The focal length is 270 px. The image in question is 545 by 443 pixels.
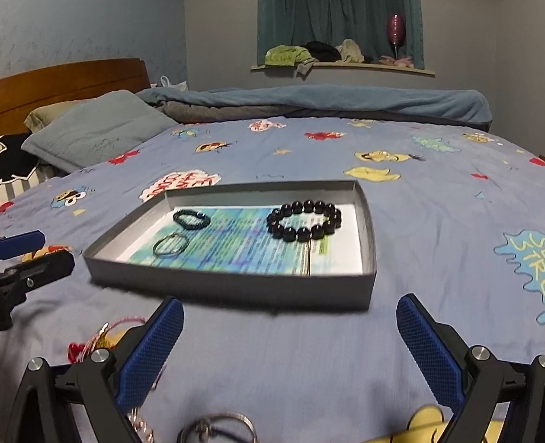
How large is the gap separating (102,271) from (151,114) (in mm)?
1177

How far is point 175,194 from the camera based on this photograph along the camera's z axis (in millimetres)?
396

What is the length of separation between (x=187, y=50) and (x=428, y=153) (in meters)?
2.470

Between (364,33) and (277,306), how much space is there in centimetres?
296.2

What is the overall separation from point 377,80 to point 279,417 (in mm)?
2403

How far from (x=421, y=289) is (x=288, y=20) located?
287.5cm

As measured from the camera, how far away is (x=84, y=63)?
1046 millimetres

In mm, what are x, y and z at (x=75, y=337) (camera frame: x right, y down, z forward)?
(-181, 103, 177)

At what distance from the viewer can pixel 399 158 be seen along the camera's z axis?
525mm

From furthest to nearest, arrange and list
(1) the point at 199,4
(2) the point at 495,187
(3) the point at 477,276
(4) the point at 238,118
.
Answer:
1. (1) the point at 199,4
2. (4) the point at 238,118
3. (2) the point at 495,187
4. (3) the point at 477,276

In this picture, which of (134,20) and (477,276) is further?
(134,20)

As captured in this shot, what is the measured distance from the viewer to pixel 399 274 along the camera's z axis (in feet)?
0.687

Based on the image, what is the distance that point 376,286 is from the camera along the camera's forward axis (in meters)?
0.202

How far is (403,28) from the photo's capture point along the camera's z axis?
1.867 m

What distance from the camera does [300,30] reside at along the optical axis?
226.9 cm

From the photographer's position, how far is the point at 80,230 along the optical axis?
0.368 metres

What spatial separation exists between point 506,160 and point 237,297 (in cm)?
74.0

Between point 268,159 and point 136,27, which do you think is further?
point 136,27

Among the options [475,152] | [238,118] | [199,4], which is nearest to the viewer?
[475,152]

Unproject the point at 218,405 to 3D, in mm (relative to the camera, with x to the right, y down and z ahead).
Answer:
(-34, 109, 129)

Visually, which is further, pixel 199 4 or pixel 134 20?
pixel 199 4

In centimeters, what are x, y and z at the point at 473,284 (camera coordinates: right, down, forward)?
(17.6, 5.5, 18.1)

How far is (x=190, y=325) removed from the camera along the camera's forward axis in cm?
18.9
